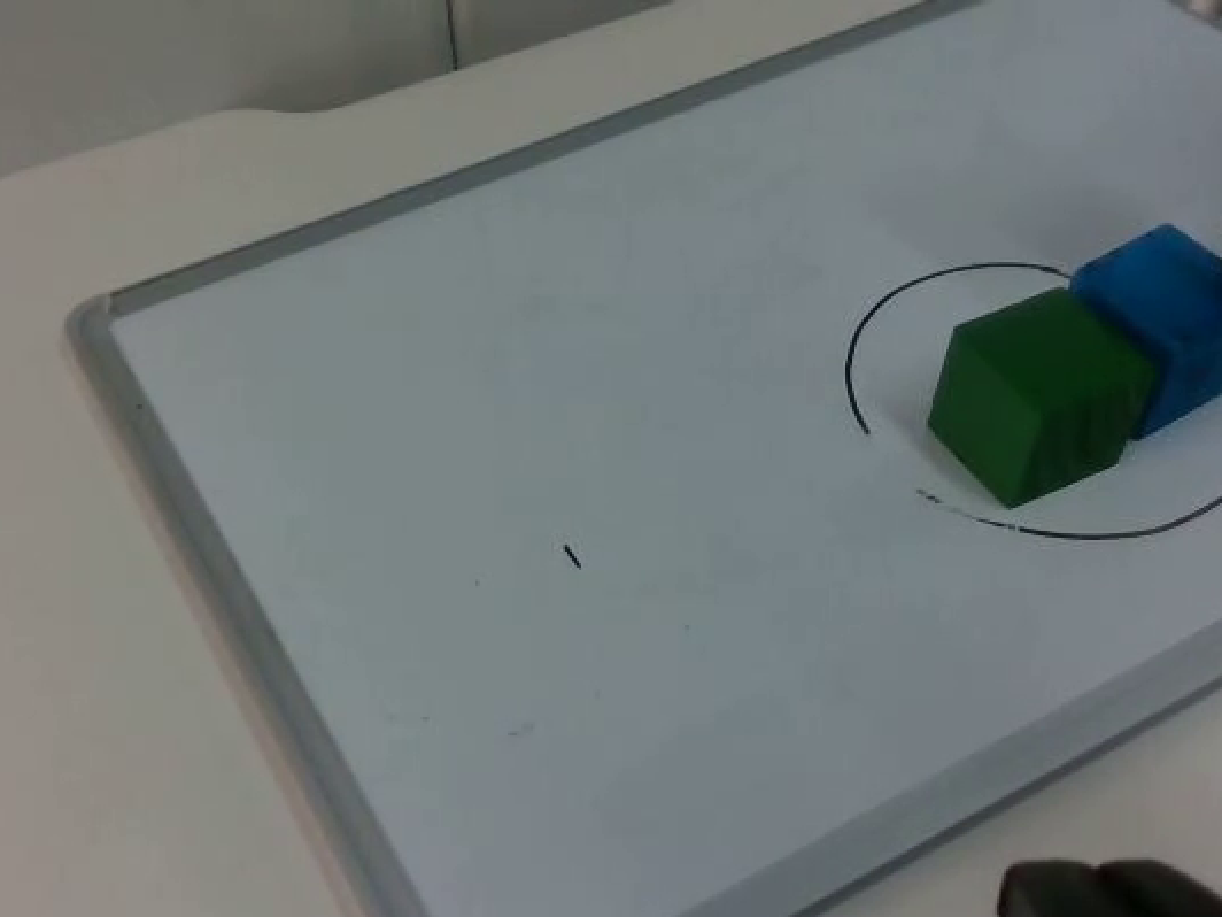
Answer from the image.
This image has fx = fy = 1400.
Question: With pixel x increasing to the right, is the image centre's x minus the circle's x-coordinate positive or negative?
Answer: negative

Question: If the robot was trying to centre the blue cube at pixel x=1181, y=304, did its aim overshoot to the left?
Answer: yes

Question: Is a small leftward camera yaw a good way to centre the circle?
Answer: no

